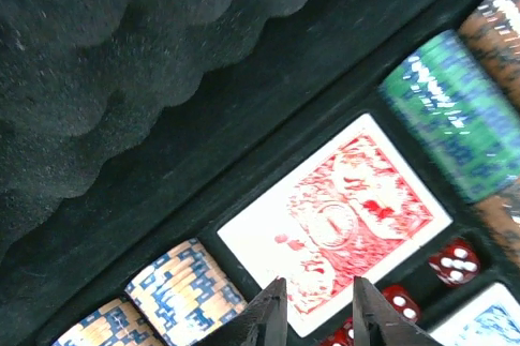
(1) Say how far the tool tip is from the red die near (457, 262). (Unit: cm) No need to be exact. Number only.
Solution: 8
